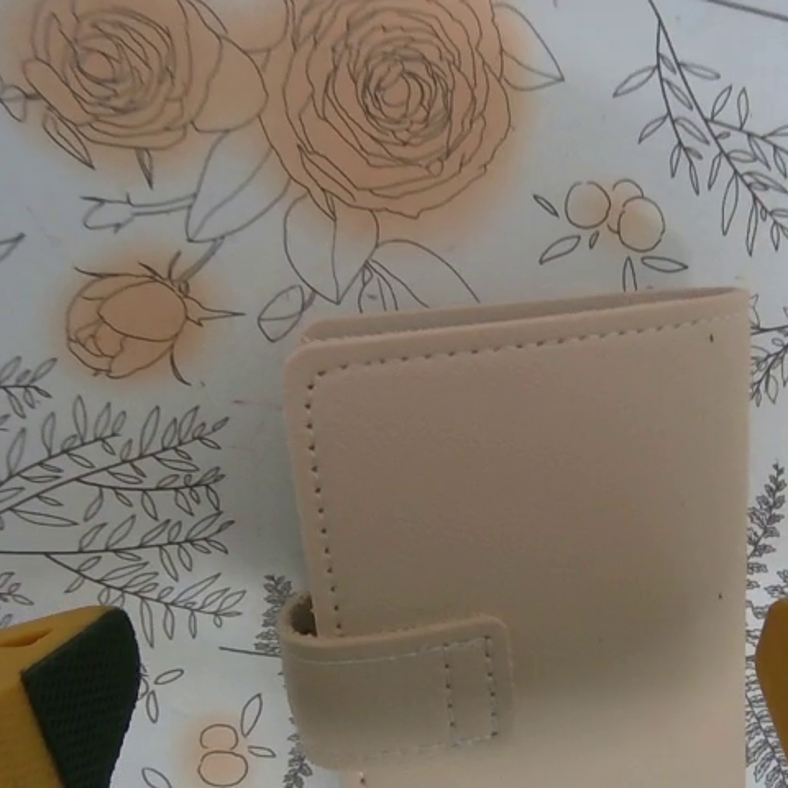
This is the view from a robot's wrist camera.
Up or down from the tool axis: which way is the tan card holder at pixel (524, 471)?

up

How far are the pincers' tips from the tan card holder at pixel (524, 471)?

2.7 centimetres

